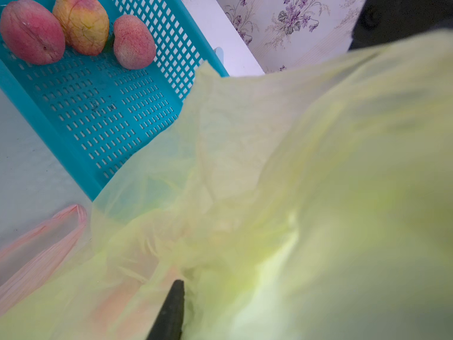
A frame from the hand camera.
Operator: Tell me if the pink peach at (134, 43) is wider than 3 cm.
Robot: Yes.
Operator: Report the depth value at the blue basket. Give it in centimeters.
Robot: The distance from the camera to the blue basket comes out to 29.7 cm.
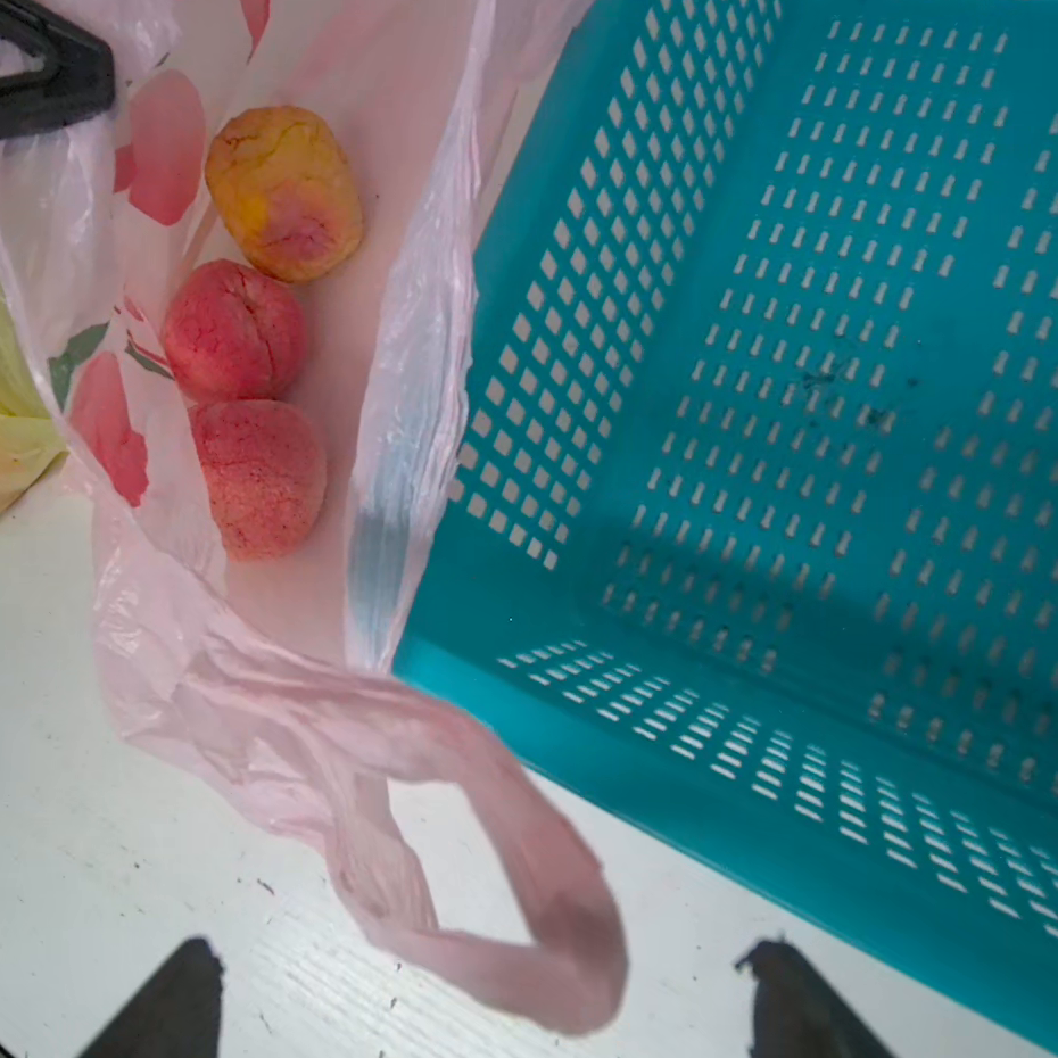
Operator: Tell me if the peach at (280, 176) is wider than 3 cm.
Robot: Yes.
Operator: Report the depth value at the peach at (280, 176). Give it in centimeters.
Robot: The distance from the camera to the peach at (280, 176) comes out to 32.9 cm.
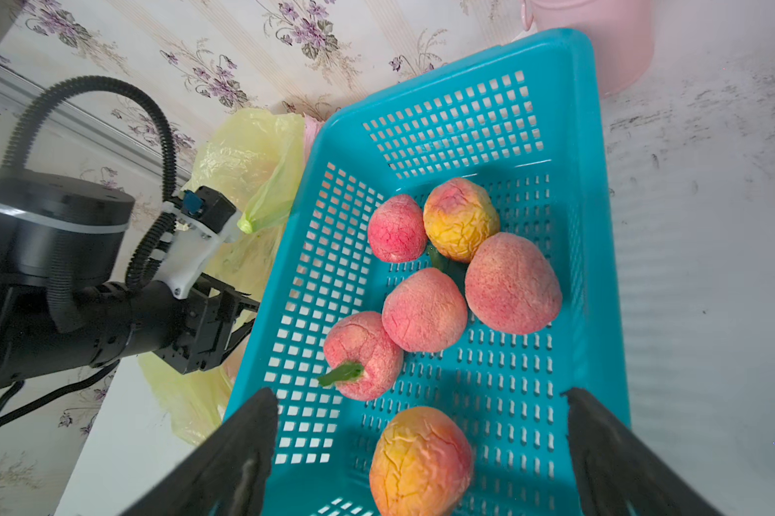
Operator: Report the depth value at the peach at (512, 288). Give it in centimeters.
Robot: The distance from the camera to the peach at (512, 288) comes out to 22.4 cm.
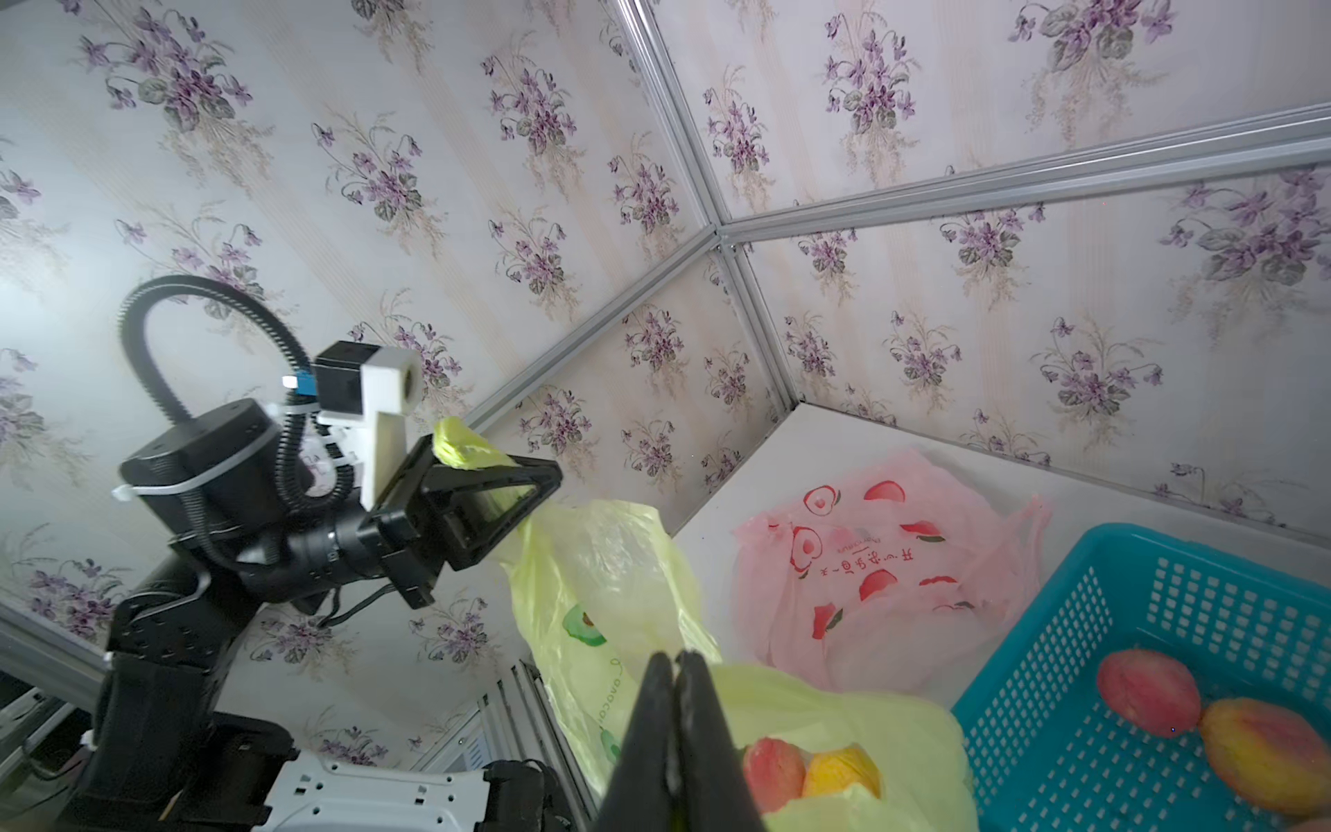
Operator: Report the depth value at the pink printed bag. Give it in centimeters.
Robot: The distance from the camera to the pink printed bag comes out to 63.5 cm.
